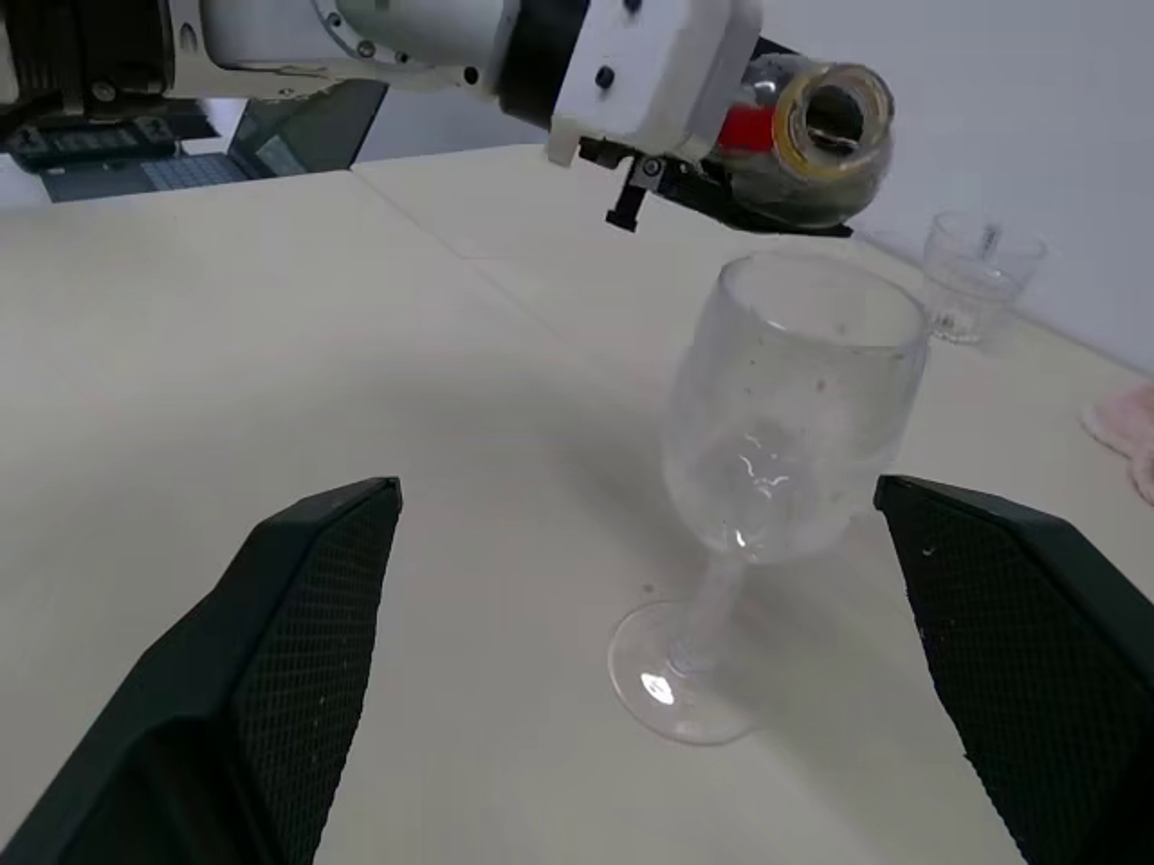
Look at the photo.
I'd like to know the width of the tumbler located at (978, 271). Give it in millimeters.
81

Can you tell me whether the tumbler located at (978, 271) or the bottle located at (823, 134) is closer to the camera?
bottle

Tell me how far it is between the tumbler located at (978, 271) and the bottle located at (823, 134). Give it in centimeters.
43.7

